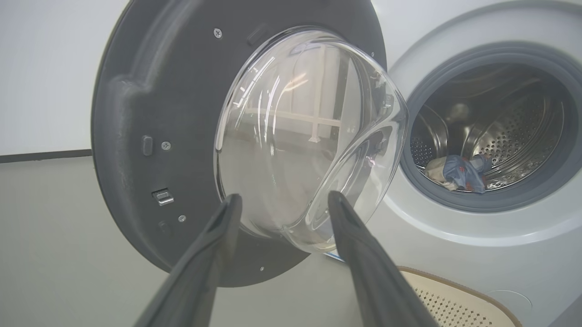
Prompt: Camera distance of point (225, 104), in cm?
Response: roughly 19.4 cm

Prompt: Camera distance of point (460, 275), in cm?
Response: roughly 50.9 cm

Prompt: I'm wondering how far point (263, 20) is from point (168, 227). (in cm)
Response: roughly 19.5 cm

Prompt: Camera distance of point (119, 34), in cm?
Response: roughly 13.9 cm

